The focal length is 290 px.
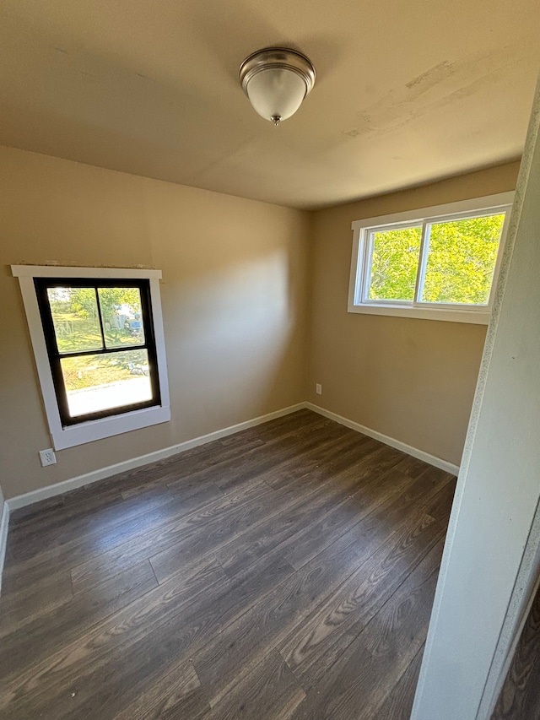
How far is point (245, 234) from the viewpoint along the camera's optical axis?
2781 mm

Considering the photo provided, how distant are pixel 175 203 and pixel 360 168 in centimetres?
143

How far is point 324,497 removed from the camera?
2.19m

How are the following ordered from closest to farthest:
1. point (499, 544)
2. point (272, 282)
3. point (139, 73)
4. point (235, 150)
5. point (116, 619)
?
point (499, 544) → point (139, 73) → point (116, 619) → point (235, 150) → point (272, 282)

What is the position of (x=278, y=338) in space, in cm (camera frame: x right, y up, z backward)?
(9, 24, -330)

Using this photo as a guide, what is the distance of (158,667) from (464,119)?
9.18 feet

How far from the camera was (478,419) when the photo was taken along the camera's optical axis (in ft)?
2.02

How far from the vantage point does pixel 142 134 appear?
152 centimetres

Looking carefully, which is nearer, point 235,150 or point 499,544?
point 499,544

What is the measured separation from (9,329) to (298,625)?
7.77 feet

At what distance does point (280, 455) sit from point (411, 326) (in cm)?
168

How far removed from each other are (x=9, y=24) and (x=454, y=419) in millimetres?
3176

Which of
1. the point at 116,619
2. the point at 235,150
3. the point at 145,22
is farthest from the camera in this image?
the point at 235,150

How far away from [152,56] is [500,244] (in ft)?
7.53

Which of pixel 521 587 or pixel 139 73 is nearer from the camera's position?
pixel 521 587

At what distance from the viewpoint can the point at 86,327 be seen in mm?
2129

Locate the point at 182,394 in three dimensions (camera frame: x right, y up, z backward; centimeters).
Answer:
(-81, -32, -269)

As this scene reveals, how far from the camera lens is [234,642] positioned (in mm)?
1294

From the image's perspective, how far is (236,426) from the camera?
3137 mm

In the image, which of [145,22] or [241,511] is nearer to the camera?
[145,22]

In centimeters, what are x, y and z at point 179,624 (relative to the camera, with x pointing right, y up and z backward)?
(-43, -125, -136)

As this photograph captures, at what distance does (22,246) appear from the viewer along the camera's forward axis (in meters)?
1.82

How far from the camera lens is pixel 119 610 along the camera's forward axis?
1.42 m
